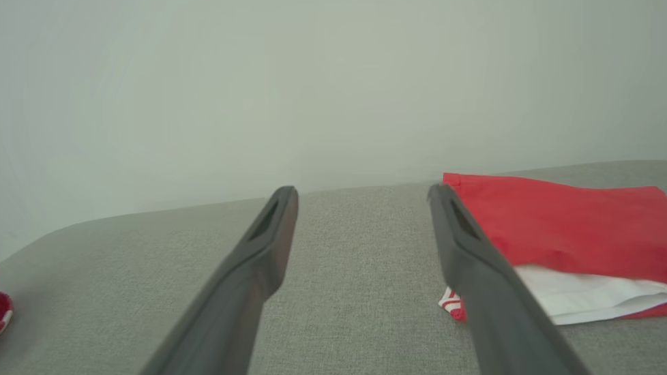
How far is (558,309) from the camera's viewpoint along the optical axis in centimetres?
21.8

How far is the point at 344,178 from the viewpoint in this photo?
58.3cm

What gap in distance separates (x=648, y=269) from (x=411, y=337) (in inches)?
6.56

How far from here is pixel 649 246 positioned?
0.216 metres

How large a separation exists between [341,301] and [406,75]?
1.106 feet

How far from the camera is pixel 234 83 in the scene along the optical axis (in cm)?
52.5

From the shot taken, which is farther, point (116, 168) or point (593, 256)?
point (116, 168)

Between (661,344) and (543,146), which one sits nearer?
(661,344)

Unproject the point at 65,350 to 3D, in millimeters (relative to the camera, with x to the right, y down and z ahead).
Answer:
(-234, 142, 304)

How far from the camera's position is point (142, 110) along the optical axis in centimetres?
57.5

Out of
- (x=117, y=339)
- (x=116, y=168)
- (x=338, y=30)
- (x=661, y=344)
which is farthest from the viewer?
(x=116, y=168)

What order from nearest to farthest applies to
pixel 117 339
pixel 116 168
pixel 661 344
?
pixel 661 344
pixel 117 339
pixel 116 168

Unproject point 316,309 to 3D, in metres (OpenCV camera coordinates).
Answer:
(-0.013, 0.097, 0.276)

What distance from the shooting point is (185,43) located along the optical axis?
0.505 meters

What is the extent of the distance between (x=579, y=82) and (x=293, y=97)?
40.2 cm

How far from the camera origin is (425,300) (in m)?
0.260

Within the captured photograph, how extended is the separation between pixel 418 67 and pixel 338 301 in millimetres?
343

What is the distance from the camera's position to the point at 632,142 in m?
0.444

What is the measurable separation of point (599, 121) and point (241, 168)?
562mm

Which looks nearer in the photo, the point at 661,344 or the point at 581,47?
the point at 661,344

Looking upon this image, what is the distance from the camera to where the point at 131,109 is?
57.7cm

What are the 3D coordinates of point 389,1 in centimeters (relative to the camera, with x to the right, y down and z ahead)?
(7.5, -25.0, 43.1)

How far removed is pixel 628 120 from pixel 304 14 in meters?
0.475
